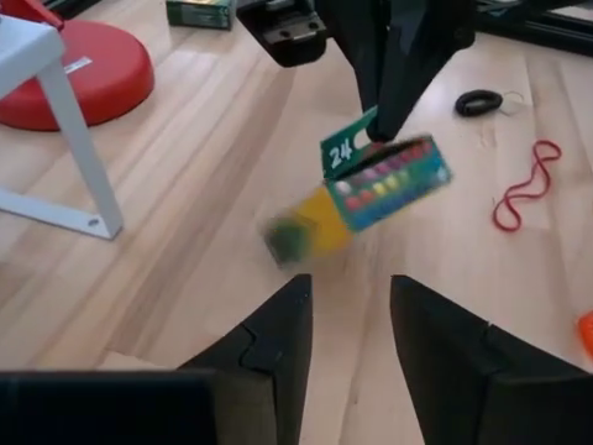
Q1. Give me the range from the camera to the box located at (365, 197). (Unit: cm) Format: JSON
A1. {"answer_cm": 17.8}

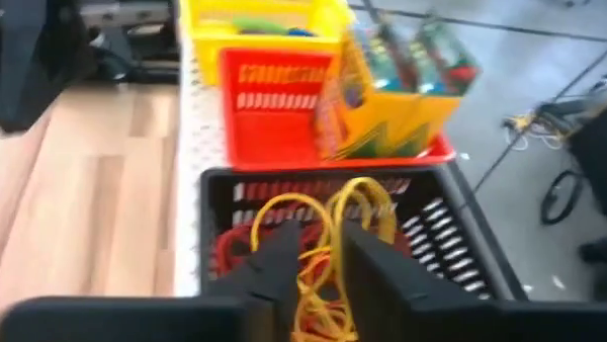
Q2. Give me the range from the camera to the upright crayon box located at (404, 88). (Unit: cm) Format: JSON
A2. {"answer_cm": 18.5}

